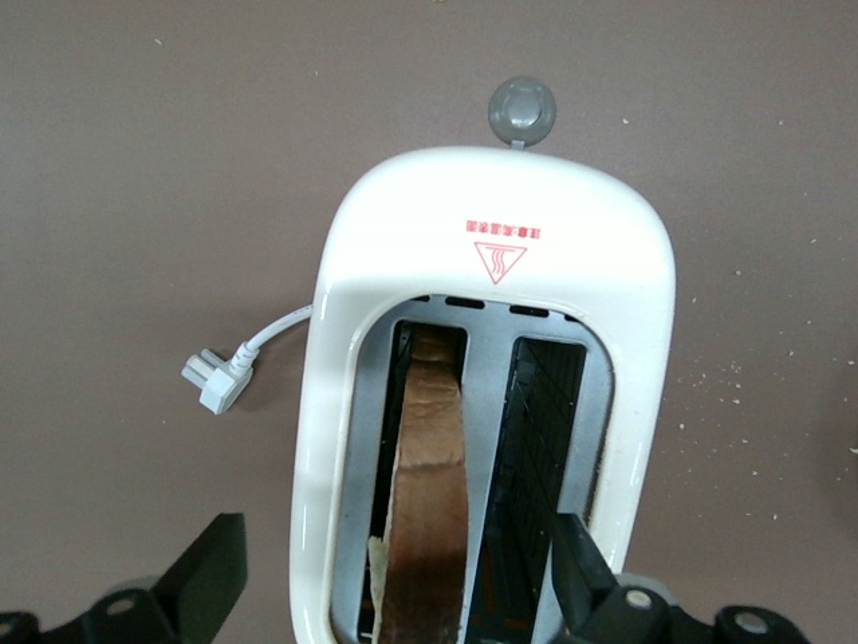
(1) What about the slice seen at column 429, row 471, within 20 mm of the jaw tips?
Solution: No
